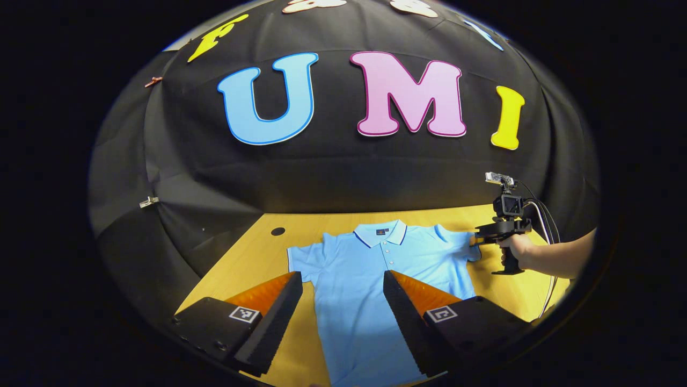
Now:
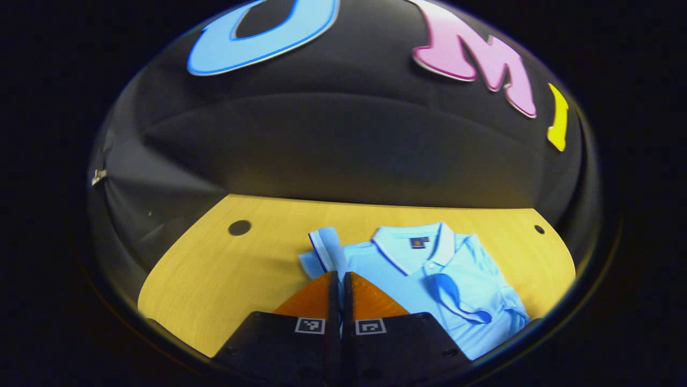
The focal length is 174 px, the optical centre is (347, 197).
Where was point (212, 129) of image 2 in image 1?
[255, 175]
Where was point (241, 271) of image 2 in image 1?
[282, 251]
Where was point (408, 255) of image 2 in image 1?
[373, 238]
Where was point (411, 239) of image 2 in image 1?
[377, 230]
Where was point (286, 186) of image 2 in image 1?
[303, 206]
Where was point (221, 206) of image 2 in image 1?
[260, 222]
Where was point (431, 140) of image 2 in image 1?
[378, 173]
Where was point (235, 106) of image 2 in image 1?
[269, 164]
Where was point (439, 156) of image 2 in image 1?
[386, 181]
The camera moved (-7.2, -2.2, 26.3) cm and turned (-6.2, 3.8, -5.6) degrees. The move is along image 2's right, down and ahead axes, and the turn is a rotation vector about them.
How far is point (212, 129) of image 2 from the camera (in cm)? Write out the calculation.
Match in image 1: (255, 175)
Lens distortion: too large to triangulate
Estimated depth ≈ 23.6 cm
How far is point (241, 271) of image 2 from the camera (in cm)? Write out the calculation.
Match in image 1: (282, 251)
Lens distortion: too large to triangulate
Estimated depth ≈ 21.4 cm
